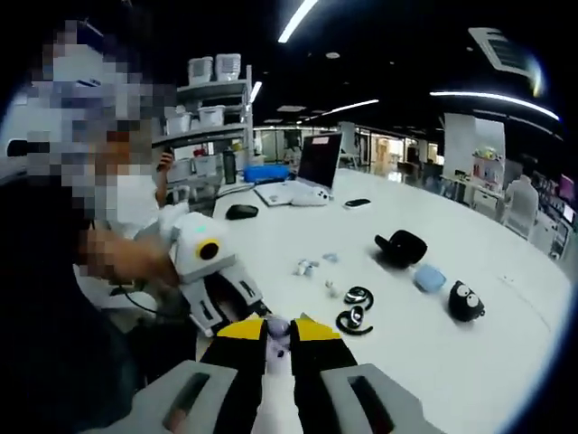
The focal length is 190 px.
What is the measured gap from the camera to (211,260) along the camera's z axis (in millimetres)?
200

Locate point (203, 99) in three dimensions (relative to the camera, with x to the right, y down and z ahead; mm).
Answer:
(-1022, -1694, 1911)

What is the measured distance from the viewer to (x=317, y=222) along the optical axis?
1.664 ft

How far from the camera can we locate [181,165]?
186.8cm

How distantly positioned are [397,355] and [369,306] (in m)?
0.08

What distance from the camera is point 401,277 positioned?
0.905ft

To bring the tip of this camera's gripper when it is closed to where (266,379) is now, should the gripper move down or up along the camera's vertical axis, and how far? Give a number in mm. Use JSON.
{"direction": "down", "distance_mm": 96}

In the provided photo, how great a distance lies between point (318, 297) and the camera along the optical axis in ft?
0.84

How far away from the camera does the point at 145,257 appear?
0.21 m

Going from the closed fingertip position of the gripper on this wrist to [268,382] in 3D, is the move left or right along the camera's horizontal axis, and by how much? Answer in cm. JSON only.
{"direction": "left", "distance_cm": 2.5}

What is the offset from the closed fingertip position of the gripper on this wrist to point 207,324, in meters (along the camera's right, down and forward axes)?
(-0.091, 0.046, 0.046)

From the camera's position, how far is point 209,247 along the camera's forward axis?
189 mm

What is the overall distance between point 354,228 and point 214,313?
393 mm

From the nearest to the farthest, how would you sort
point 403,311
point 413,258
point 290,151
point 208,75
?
point 403,311
point 413,258
point 208,75
point 290,151

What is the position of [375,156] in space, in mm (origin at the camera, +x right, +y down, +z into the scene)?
(2908, -2247, 5141)

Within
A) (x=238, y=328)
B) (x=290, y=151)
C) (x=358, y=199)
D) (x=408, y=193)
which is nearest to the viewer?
(x=238, y=328)

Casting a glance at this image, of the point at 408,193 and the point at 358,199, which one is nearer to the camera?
the point at 358,199

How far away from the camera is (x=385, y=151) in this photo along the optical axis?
16.226ft

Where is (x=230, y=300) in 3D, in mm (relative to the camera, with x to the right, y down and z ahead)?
(-66, 92, 227)

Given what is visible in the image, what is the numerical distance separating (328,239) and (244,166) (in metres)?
1.89

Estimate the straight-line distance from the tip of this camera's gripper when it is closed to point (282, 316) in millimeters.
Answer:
119

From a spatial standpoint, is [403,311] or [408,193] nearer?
[403,311]

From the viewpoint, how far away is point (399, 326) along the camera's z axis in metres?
0.19

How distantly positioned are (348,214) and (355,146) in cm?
579.4

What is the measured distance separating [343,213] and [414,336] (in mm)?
438

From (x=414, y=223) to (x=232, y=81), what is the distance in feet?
7.00
